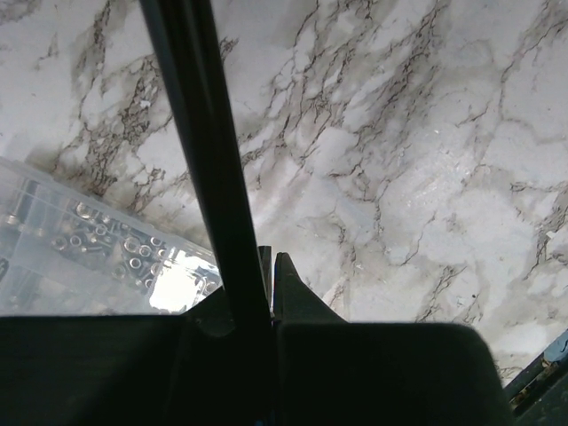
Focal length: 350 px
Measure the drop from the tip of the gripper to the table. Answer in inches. 5.8
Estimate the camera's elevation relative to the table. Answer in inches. 11.5
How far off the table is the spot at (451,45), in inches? 0.0
